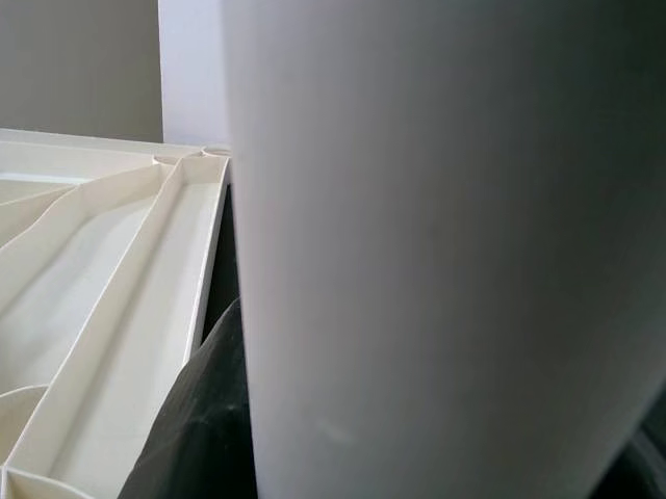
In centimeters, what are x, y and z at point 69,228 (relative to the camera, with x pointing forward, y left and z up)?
(33.1, 20.7, 1.2)

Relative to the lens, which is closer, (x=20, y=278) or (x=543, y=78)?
(x=543, y=78)

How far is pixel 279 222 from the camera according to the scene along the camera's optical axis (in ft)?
0.184

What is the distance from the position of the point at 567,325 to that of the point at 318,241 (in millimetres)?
33

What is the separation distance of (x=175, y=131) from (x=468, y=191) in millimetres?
629

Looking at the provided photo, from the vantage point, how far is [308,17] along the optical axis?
0.148ft

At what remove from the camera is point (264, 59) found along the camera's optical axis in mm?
48

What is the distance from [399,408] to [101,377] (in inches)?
7.60

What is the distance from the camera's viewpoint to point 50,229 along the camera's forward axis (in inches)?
12.37

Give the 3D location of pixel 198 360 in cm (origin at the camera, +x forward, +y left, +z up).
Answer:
(7.4, 2.4, -2.1)

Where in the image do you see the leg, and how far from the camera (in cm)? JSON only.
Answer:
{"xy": [447, 251], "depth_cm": 5.0}

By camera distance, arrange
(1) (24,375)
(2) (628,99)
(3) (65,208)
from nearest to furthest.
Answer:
(2) (628,99)
(1) (24,375)
(3) (65,208)

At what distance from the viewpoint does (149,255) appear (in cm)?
31.5

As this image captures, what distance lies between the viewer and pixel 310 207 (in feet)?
0.174

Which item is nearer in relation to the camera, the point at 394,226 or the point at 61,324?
the point at 394,226

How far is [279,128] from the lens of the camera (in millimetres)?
51

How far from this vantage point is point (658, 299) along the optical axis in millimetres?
55
